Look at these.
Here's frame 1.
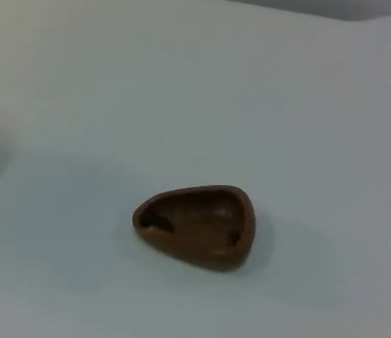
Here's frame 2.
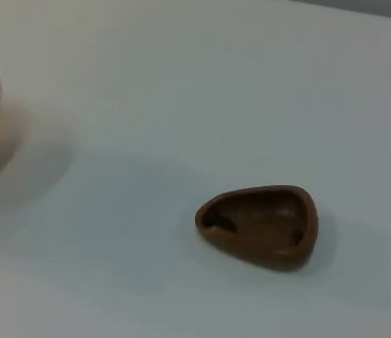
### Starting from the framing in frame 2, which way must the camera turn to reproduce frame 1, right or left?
right

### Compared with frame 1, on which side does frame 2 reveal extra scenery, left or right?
left

